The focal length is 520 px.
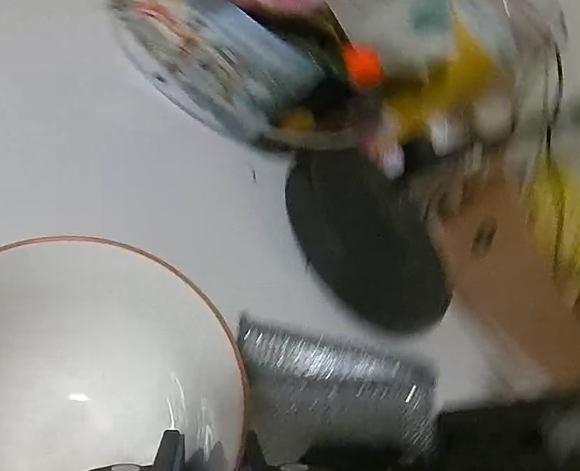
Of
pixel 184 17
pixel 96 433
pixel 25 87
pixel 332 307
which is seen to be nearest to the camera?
pixel 96 433

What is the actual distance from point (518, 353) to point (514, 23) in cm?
33.1

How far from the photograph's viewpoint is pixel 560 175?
0.580m

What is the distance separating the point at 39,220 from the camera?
240 mm

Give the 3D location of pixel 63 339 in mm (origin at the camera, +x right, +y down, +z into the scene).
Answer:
(-76, 34, 161)

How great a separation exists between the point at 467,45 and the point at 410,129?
9.7 cm

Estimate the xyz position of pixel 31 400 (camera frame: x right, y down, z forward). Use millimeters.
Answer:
(-87, 55, 155)

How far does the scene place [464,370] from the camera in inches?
19.07

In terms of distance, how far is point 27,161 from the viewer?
0.253 m

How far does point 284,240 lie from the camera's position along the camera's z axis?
0.373m

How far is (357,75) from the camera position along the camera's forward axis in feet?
1.149

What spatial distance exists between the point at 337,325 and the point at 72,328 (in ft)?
0.761

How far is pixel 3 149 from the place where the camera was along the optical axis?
24.5 cm

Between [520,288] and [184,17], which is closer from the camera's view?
[184,17]

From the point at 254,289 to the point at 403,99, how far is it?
0.241 m

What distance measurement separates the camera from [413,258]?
439mm

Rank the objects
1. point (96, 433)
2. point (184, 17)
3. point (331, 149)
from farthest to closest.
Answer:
point (331, 149), point (184, 17), point (96, 433)

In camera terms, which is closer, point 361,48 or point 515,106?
point 361,48

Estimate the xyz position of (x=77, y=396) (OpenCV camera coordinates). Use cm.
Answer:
(-7.3, 5.5, 16.3)

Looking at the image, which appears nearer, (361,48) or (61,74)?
(61,74)

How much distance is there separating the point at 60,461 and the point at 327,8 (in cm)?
34.1

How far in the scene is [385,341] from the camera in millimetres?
384

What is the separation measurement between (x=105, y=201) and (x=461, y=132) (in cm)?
34.7
